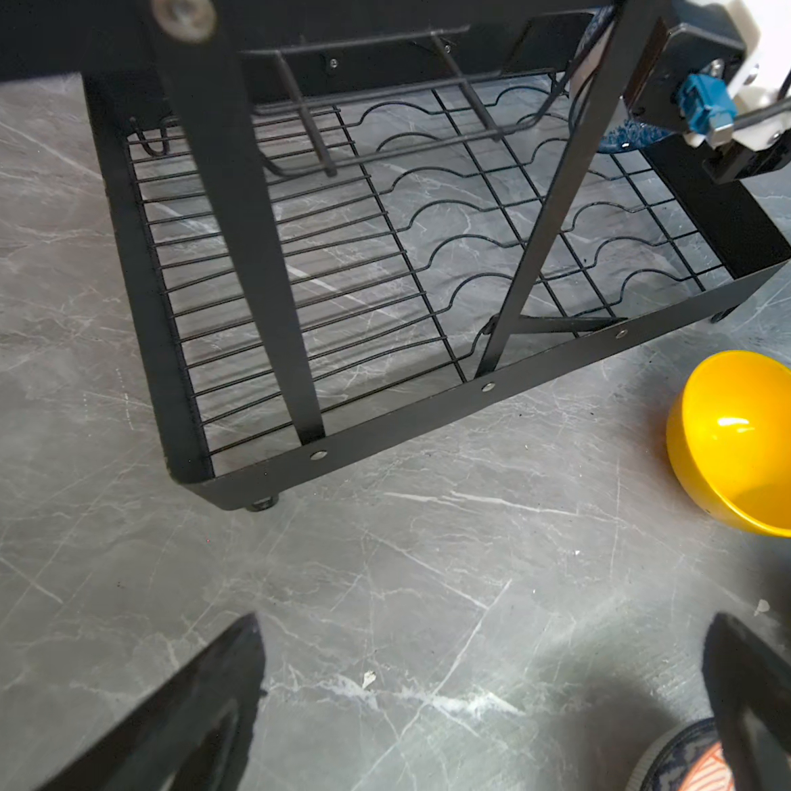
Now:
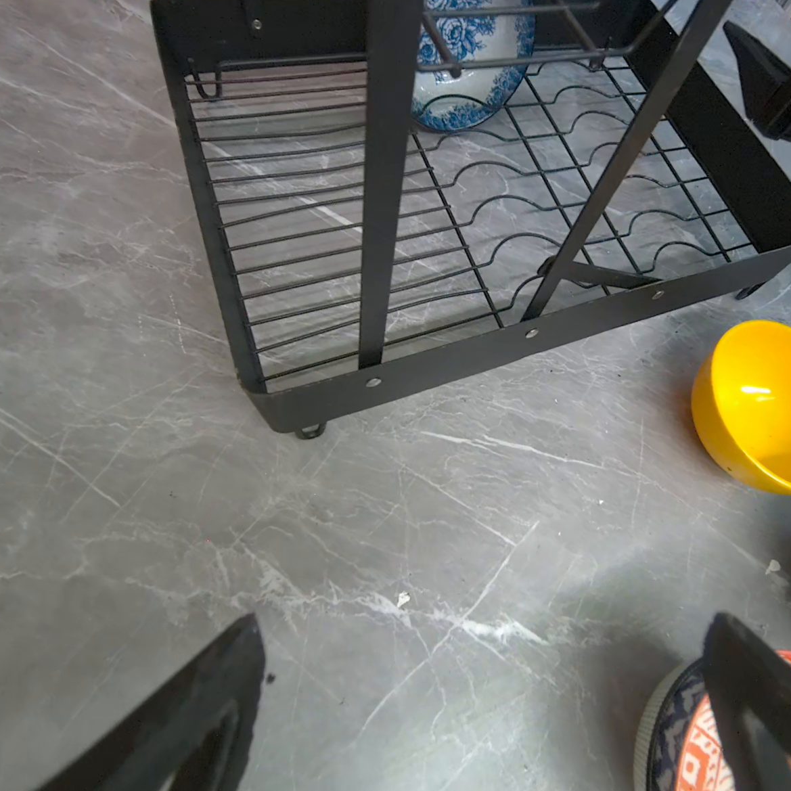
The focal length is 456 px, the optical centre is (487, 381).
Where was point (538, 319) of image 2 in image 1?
[494, 373]
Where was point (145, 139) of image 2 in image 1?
[89, 205]
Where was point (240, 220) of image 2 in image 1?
[188, 283]
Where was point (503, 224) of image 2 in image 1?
[466, 262]
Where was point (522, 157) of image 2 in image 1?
[482, 192]
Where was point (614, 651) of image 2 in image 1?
[596, 716]
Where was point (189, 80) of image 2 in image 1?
[133, 139]
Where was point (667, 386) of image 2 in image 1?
[643, 420]
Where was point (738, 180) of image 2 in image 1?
[702, 203]
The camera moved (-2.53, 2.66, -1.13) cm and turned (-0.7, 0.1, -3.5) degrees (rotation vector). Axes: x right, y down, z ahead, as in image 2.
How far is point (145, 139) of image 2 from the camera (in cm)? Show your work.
Same point in image 1: (89, 205)
Lens distortion: small, but non-square pixels can throw off triangulation
Estimated depth ≈ 33.1 cm
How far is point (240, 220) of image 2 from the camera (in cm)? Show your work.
Same point in image 1: (188, 283)
Lens distortion: small, but non-square pixels can throw off triangulation
Estimated depth ≈ 31.9 cm
